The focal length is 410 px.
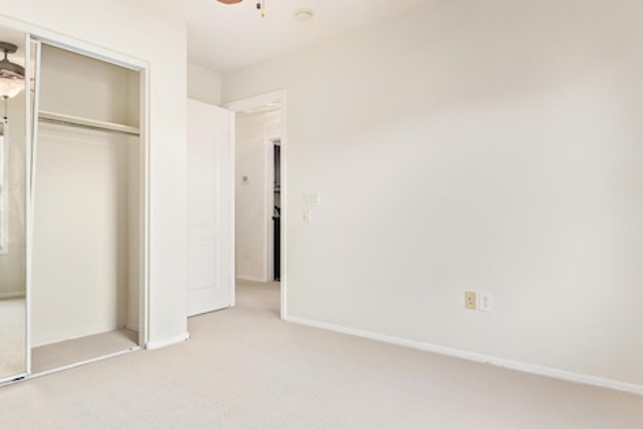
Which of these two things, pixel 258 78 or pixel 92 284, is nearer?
pixel 92 284

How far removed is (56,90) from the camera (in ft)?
10.6

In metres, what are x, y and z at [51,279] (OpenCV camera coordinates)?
(-2.07, 0.50, 3.29)

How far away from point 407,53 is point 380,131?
63cm

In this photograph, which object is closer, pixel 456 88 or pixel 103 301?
pixel 456 88

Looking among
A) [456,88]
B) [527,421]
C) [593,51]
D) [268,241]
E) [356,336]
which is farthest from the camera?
[268,241]

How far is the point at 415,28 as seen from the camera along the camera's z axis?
3.10 metres

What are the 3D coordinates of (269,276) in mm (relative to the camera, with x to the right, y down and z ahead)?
(-768, 936, 6265)

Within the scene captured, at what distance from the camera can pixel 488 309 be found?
9.03 ft

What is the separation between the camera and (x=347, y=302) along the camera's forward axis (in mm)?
3525

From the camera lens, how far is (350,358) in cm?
290

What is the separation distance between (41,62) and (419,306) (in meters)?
3.33

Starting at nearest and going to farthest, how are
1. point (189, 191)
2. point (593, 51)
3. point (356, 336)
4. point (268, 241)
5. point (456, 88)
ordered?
1. point (593, 51)
2. point (456, 88)
3. point (356, 336)
4. point (189, 191)
5. point (268, 241)

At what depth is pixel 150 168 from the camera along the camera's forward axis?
3181 millimetres

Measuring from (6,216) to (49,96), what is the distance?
3.52 feet

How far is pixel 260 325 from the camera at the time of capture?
3.76 m

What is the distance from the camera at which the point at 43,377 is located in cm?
265

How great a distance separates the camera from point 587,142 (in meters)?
2.36

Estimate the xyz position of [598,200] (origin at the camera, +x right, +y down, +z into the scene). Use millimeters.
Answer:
(1634, -85, 2328)

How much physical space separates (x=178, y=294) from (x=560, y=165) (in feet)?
9.59

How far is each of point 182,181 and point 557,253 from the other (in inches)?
110

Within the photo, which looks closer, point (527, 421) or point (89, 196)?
point (527, 421)

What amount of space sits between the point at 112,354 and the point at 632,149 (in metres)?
3.63
